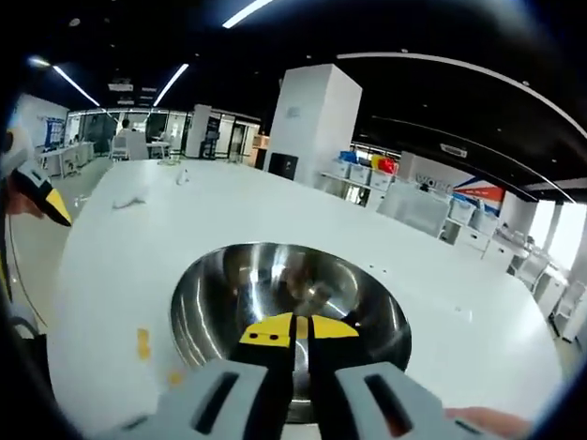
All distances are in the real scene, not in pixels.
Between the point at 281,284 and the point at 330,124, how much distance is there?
3.063 meters

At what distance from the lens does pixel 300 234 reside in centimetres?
51.5

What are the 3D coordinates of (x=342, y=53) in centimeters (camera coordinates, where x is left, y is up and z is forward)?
(-71.2, 251.0, 212.8)

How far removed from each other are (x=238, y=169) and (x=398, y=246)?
3.933 ft

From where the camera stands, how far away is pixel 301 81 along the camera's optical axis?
8.949ft

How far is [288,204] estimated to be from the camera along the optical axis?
0.756 m

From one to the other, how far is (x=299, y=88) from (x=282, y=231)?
3.161 m

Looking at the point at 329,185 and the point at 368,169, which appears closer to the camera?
the point at 368,169

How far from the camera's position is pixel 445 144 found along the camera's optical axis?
4242 millimetres

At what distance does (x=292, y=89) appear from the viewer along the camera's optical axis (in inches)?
113.19

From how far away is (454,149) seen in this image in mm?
4227

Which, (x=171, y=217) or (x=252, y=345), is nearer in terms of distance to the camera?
(x=252, y=345)

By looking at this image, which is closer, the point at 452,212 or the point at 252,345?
the point at 252,345

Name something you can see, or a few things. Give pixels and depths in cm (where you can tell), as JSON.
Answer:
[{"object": "table", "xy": [132, 265]}, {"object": "shiny steel bowl", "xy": [284, 286], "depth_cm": 21.0}]

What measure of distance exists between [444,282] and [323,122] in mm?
2816

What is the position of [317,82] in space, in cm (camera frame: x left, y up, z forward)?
(-35.4, 216.1, 253.6)

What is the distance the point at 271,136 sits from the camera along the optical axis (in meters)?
3.280

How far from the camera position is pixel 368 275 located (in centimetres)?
20.2
